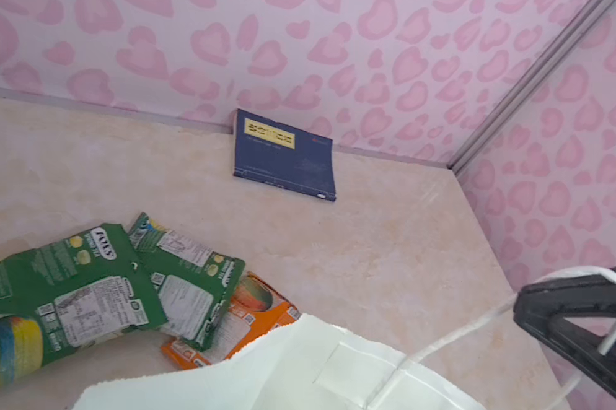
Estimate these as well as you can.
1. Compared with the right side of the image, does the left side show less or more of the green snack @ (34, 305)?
more
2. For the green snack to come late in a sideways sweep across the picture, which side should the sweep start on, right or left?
right
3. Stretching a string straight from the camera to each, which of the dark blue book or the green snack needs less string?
the green snack
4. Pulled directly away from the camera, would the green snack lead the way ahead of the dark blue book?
no
